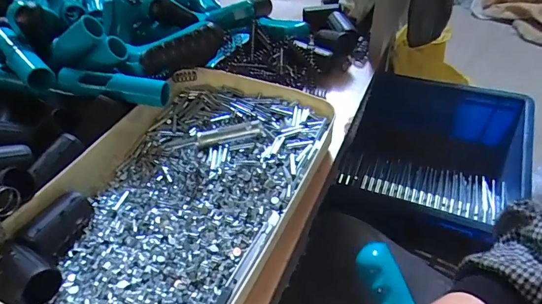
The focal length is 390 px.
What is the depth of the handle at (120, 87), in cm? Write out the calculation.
Endpoints: (56, 78), (169, 95)
True size: about 12.6 cm
Size in pixels = sqrt((169 - 56)^2 + (95 - 78)^2) = 114 px
Distance from the camera = focal length * true size / size in pixels = 390 * 12.6 / 114 = 43.1 cm
